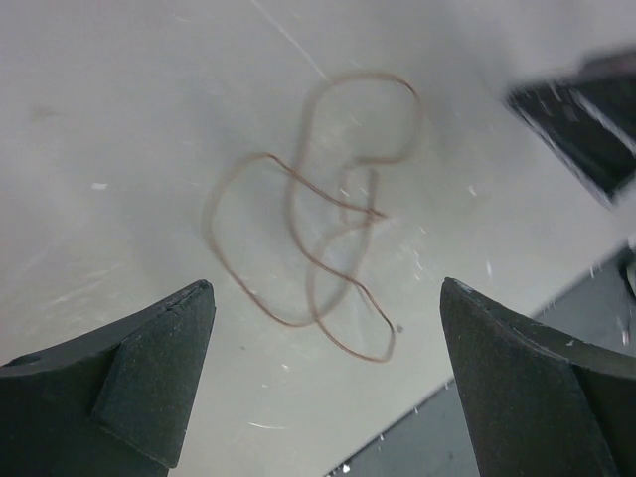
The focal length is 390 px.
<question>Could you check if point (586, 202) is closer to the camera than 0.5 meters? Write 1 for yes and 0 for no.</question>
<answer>1</answer>
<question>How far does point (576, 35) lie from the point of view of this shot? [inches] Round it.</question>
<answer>13 inches.</answer>
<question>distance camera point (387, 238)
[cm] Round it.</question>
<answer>Close to 31 centimeters.</answer>
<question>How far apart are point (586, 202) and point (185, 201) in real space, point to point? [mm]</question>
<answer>Roughly 351 millimeters in a straight line.</answer>
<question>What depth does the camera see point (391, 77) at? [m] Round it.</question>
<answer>About 0.29 meters.</answer>
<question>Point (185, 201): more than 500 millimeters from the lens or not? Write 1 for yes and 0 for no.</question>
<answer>0</answer>
